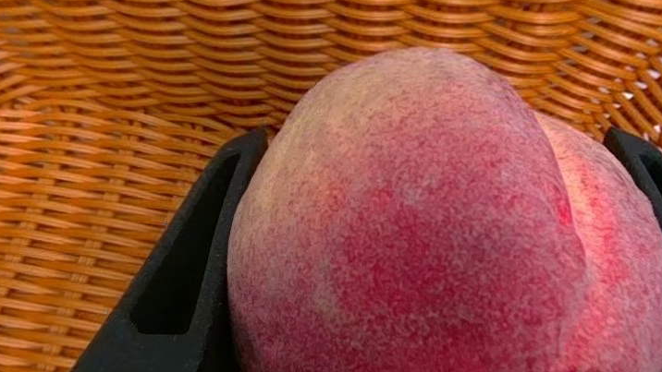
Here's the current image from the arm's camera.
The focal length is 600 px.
how far away is point (129, 280) from the camera in this shot
(Unit: mm) Around 211 mm.
the peach at (448, 276) or point (100, 206) nearer to camera That would be the peach at (448, 276).
Can you tell how far point (409, 201) is from the camera? (Unit: mm) The camera is 73 mm from point (409, 201).
Along the optical axis, what's the offset from point (473, 248) to point (552, 8)? (Unit: mm) Something like 104 mm.
What's the distance from my viewpoint to point (385, 181)? (Unit: mm) 76 mm from the camera.
How far is point (258, 281) from me, looking through this camera? (Unit: mm) 85 mm.
